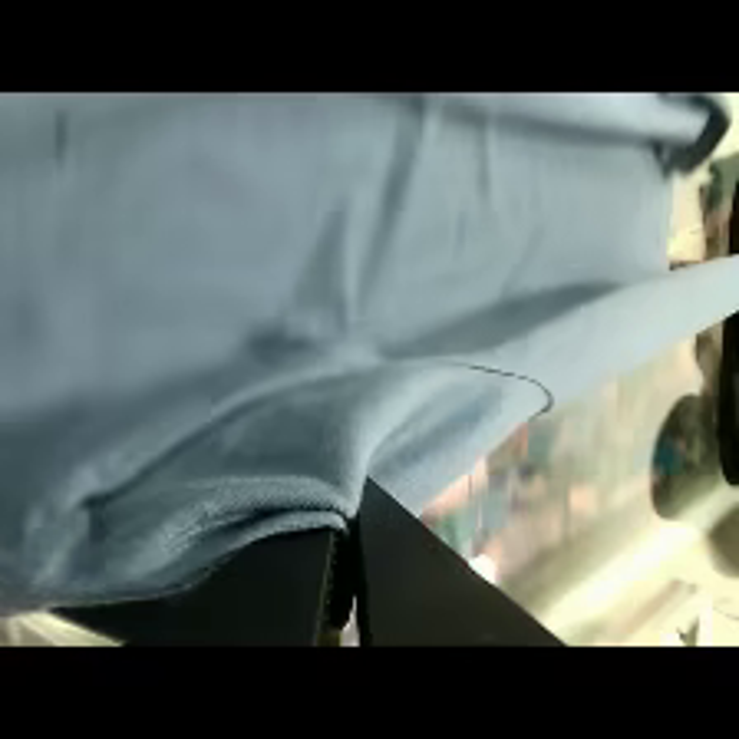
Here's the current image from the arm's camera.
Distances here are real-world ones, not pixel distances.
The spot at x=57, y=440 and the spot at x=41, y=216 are 85 mm apart.
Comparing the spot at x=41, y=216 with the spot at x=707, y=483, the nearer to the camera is the spot at x=41, y=216.
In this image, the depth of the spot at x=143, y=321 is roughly 329 mm.
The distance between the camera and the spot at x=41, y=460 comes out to 301 mm.
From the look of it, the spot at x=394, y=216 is 429 mm from the camera.
